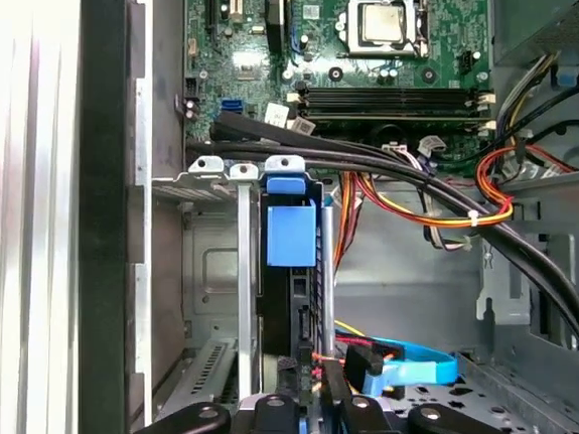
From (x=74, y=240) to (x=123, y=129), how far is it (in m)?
0.21

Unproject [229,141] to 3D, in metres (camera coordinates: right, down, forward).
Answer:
(-0.041, -0.051, 0.268)

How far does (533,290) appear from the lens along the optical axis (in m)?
0.32

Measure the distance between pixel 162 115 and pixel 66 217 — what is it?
14.4 cm

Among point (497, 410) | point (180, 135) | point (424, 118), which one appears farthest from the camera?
point (180, 135)

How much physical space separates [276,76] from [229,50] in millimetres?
43

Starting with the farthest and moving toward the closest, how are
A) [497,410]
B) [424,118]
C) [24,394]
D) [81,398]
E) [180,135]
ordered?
[24,394], [180,135], [424,118], [497,410], [81,398]

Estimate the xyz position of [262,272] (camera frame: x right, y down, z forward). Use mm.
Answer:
(-12, 24, 176)

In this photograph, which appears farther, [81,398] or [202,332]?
[202,332]

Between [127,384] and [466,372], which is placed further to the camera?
[466,372]

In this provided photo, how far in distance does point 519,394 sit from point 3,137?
1.401 feet

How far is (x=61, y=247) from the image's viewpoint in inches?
12.82

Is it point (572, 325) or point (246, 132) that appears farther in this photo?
point (246, 132)

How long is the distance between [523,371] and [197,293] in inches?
9.78

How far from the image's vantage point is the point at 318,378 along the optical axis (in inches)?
6.66

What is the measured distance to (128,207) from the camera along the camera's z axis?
0.518 feet

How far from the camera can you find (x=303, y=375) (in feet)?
0.55

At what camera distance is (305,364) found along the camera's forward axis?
16.9cm

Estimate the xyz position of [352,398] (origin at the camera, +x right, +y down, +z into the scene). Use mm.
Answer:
(18, 52, 114)

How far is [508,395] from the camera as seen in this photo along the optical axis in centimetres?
24.0

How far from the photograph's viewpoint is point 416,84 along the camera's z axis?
12.49 inches

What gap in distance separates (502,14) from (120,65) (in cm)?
30.6

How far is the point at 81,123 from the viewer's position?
15.5cm
